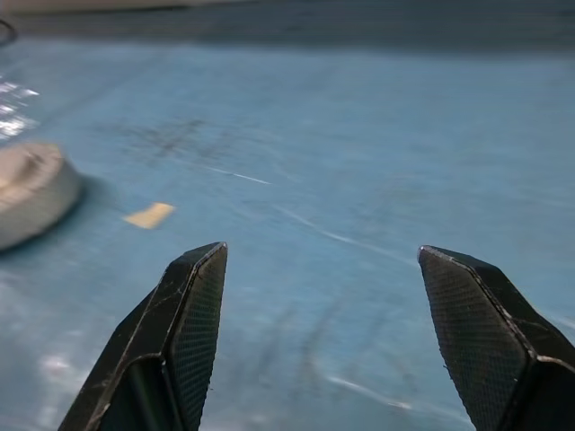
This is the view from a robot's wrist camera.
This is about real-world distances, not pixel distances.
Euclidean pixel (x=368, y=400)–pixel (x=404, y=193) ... 128 millimetres
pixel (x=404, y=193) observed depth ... 226 millimetres
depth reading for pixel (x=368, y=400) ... 146 millimetres
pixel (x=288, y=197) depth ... 245 millimetres
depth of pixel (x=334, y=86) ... 348 millimetres
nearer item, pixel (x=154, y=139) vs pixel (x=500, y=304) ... pixel (x=500, y=304)
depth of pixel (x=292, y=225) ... 225 millimetres
